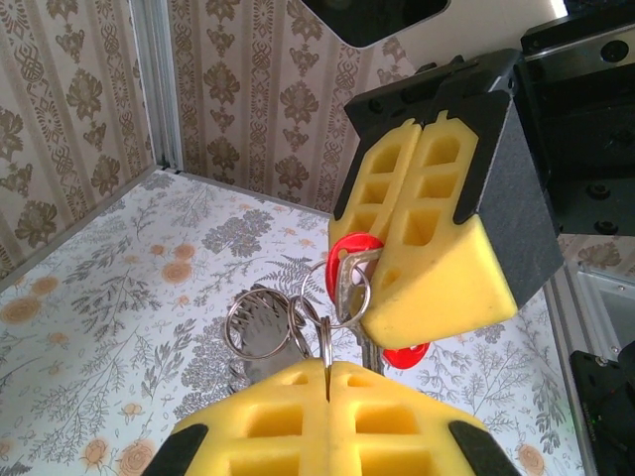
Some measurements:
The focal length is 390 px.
Q1. what depth is the keys at column 348, row 260 at
(Unit: inches) Tell me briefly.
A1. Looks like 3.8 in.

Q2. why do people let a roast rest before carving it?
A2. resting helps the meat hold on to its juices when you slice it.

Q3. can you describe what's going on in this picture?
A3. two robot grippers with yellow fingers are meeting over a surface with a floral print, with metal rings and red-topped keys between them. behind them are walls covered in beige and brown patterned wallpaper. a metal frame runs up the corner on the left.

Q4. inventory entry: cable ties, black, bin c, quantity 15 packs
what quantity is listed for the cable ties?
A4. the listed quantity is 15 packs.

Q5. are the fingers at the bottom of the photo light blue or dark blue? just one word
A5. yellow

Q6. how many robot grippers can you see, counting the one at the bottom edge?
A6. two grippers

